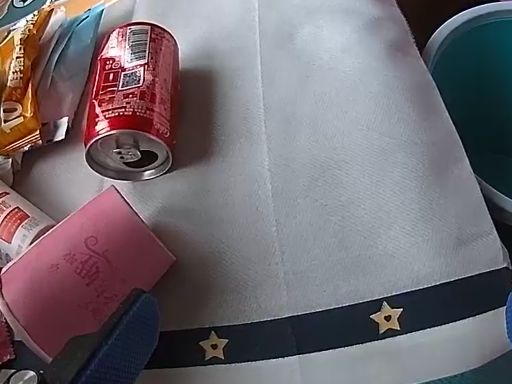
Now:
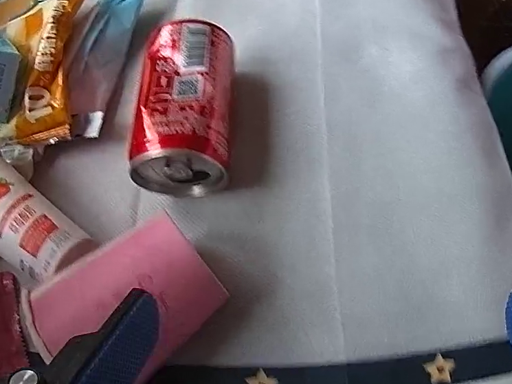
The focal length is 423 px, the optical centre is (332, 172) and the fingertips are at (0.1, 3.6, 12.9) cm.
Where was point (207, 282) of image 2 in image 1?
[154, 248]
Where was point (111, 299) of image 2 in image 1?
[64, 264]
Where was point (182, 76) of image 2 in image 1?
[127, 71]
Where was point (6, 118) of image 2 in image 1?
out of view
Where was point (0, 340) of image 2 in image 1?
out of view
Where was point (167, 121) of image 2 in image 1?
[113, 107]
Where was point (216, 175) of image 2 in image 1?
[163, 156]
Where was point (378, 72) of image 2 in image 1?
[311, 48]
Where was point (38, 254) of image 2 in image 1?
[12, 240]
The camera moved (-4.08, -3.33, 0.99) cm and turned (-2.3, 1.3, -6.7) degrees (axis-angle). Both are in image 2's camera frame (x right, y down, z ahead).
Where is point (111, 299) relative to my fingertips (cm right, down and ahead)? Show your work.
In image 1: (64, 264)
Lens distortion: too large to triangulate
Depth ~ 15.6 cm
Right of the camera ~ -9.3 cm
Down from the camera ~ 5.4 cm
Offset = (right, down, depth) - fingertips = (-9.3, 5.4, 15.6) - (0.1, 3.6, 12.9) = (-9.4, 1.8, 2.7) cm
Between the fingers? no
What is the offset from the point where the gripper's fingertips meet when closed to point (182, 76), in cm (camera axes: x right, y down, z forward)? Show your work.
In image 1: (127, 71)
Lens distortion: too large to triangulate
Depth ~ 21.7 cm
Right of the camera ~ -8.2 cm
Down from the camera ~ -5.2 cm
Offset = (right, down, depth) - fingertips = (-8.2, -5.2, 21.7) - (0.1, 3.6, 12.9) = (-8.3, -8.8, 8.8) cm
Between the fingers? no
